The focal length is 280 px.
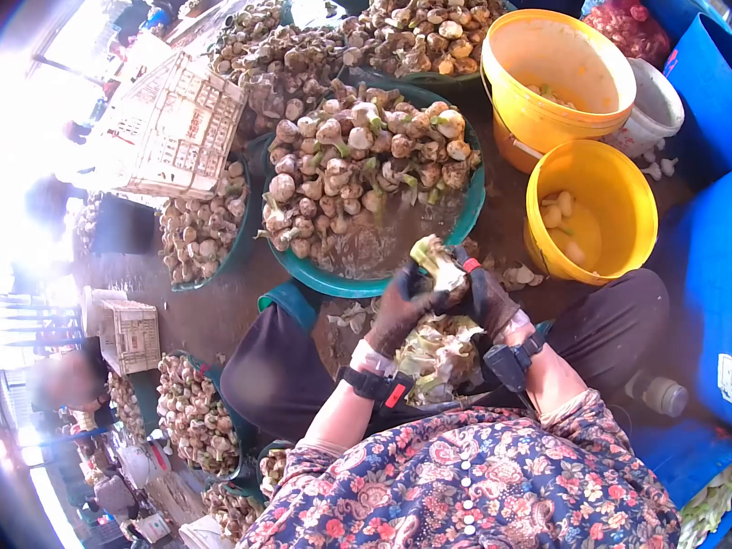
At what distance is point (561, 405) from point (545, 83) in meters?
0.731

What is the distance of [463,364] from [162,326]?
1.525 metres

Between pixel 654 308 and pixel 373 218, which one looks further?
pixel 373 218

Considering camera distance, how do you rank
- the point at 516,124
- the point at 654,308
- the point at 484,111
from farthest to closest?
the point at 484,111, the point at 516,124, the point at 654,308

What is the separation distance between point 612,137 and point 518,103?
1.406ft

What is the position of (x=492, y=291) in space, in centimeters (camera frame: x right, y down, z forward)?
(17.1, 2.2, 35.6)

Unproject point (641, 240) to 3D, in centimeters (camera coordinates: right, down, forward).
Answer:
(50.8, -7.0, 33.3)

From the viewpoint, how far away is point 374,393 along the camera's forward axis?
368 mm

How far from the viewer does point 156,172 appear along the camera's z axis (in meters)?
0.493

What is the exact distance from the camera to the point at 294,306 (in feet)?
1.962

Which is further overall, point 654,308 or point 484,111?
point 484,111

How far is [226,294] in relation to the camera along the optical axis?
995 mm

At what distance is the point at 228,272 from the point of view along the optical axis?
101.5 cm

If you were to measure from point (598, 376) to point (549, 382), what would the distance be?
92 mm

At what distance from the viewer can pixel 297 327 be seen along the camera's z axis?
0.549m

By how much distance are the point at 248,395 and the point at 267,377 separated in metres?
0.052

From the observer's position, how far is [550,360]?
1.003ft

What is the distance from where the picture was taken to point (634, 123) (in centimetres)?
37.1

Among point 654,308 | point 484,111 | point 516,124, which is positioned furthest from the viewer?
point 484,111

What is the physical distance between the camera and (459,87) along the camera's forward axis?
538 millimetres

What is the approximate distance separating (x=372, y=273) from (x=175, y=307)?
1142 mm

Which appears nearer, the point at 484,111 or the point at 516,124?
the point at 516,124

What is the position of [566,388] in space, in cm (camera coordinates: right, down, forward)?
(25.8, 15.0, 27.7)
